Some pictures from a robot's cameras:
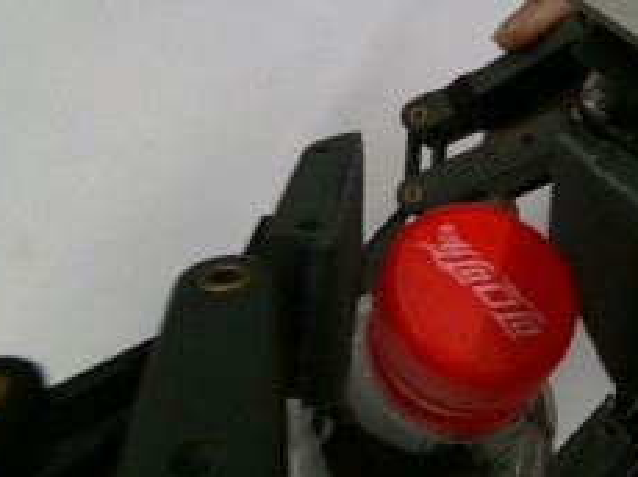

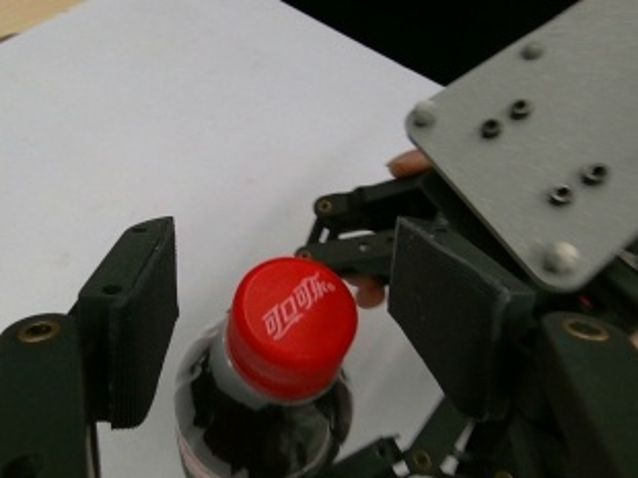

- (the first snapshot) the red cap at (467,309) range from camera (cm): 8.2
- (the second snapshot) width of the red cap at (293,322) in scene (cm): 3.0
